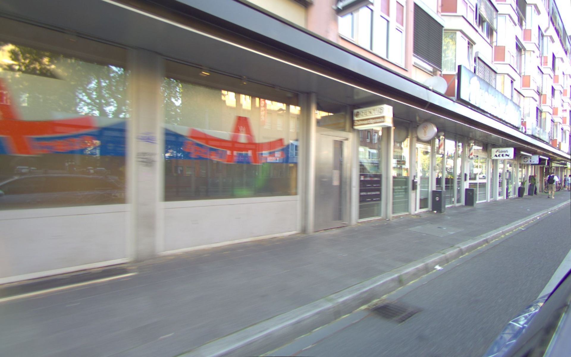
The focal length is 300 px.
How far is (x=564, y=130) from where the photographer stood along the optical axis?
29.5 metres

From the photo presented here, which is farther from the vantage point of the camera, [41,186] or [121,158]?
[121,158]

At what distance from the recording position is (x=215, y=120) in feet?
16.6

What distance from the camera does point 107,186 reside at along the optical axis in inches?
158

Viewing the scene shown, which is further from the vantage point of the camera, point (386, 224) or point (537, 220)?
point (537, 220)

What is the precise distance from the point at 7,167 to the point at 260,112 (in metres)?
3.71

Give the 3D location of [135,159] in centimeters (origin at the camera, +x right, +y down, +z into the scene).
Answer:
(-208, -21, 421)

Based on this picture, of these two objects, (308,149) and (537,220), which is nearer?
(308,149)

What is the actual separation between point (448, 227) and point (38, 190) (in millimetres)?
8236

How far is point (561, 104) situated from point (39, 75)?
39.3 meters

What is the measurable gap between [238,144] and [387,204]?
17.0 ft

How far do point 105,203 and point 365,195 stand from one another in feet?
19.7

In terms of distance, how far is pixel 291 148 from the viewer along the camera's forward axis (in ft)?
20.4

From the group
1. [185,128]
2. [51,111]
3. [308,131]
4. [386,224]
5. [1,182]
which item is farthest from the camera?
[386,224]

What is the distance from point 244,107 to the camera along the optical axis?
5.41 meters

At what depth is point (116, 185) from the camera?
4.09m

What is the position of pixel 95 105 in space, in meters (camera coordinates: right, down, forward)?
(-2.47, -0.89, 3.93)

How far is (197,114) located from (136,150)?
43.4 inches

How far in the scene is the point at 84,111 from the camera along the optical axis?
386 cm

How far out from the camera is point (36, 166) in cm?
358

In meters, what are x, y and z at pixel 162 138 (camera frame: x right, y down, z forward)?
(-1.80, -0.53, 4.46)

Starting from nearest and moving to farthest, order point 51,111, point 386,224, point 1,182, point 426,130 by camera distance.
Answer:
point 1,182
point 51,111
point 386,224
point 426,130

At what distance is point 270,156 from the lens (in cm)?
587
